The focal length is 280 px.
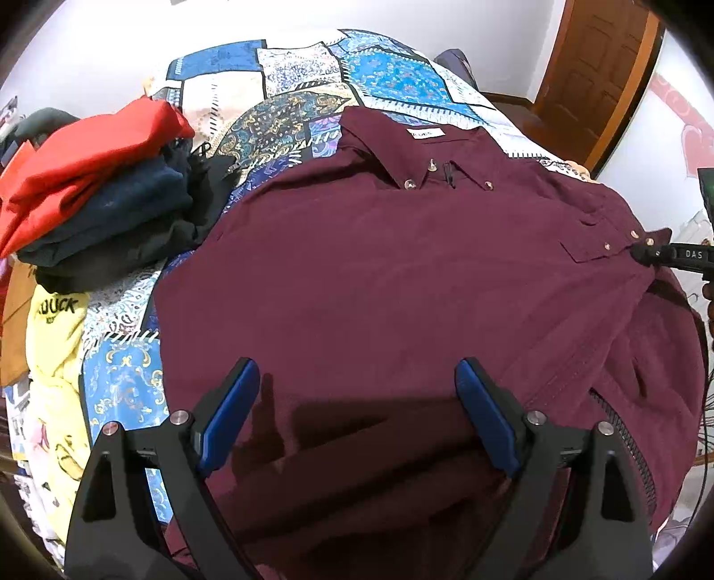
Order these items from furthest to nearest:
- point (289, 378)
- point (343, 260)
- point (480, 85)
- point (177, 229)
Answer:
point (480, 85) > point (177, 229) > point (343, 260) > point (289, 378)

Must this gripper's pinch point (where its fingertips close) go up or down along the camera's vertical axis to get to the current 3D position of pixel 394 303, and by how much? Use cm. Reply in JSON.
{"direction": "up", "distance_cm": 2.7}

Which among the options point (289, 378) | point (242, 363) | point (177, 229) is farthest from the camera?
point (177, 229)

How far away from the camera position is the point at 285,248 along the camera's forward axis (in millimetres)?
183

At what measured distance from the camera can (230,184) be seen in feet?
0.94

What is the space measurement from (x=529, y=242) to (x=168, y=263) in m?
0.36

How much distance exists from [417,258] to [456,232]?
4.5 centimetres

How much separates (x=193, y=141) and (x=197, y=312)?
0.38 metres

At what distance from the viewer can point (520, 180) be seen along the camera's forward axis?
0.26 meters

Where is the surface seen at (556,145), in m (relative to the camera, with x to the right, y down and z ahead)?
(1.305, -0.937, 1.272)

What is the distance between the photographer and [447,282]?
15.0cm

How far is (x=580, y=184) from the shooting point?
27.0 cm

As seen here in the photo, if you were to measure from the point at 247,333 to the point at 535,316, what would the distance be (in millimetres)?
170

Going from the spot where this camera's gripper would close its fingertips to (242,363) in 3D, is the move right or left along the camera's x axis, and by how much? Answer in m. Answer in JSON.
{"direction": "left", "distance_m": 0.046}

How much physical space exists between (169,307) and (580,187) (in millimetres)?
496

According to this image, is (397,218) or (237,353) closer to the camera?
(237,353)

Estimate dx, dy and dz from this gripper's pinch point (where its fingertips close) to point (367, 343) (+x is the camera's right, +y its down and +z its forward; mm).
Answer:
(5, -7, 4)

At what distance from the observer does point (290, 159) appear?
0.851 feet

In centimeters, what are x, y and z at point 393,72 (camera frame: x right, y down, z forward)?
(6.9, -41.7, 40.7)

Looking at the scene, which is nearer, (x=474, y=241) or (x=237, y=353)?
(x=237, y=353)

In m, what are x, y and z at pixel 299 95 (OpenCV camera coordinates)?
(-0.085, -0.279, 0.322)

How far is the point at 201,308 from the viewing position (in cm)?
17.9

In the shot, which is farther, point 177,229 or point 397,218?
point 177,229

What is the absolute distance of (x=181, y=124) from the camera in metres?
0.20

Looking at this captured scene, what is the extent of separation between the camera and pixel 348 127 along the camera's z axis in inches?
8.65

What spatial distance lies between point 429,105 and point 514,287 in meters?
0.34

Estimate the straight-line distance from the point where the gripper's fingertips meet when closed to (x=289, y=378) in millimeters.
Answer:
38
